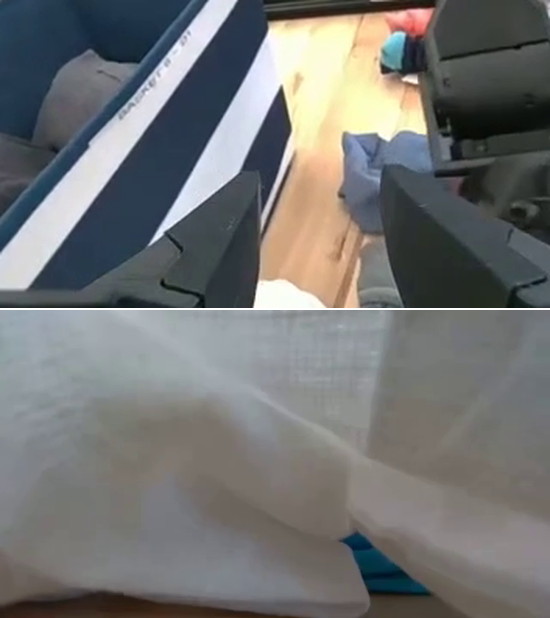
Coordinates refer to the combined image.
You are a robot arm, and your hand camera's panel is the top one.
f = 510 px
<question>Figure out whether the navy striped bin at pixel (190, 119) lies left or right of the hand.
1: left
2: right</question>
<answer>1</answer>
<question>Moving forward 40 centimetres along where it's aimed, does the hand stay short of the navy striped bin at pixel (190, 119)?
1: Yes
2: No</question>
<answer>2</answer>
